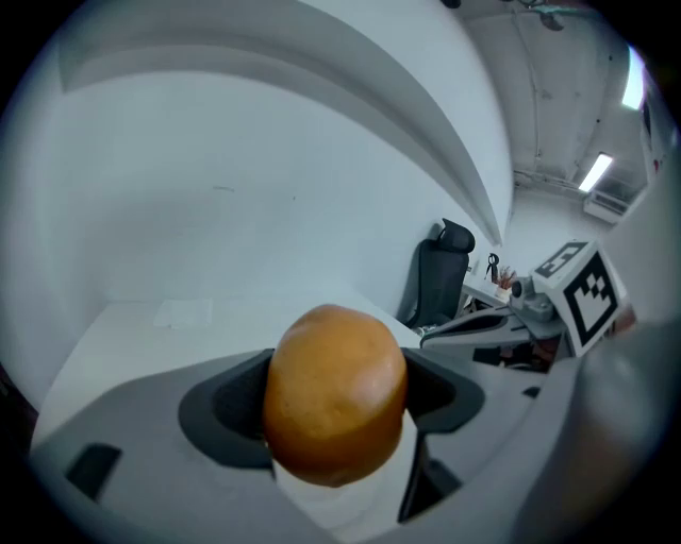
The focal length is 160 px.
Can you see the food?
yes
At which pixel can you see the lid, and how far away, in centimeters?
No lid in view, so I can't say.
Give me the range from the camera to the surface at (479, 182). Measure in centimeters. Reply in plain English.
74.2cm or so.
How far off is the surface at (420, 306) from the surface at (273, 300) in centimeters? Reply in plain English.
It comes to 73.2cm.
